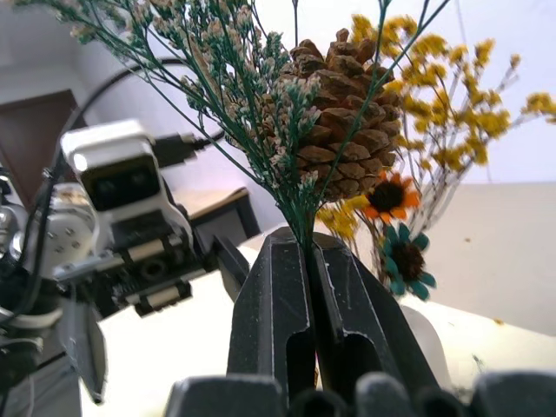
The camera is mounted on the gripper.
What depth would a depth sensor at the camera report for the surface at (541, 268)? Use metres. It's about 0.429 meters away.
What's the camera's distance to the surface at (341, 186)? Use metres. Looks like 0.104 meters.
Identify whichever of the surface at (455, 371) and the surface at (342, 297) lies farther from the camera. The surface at (455, 371) is further away.
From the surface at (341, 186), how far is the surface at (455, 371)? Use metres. It comes to 0.313 meters.
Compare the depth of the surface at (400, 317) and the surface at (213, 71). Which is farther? The surface at (213, 71).
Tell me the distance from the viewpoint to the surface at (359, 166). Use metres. Around 0.102 meters.
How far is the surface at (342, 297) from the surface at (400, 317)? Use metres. My estimate is 0.011 meters.
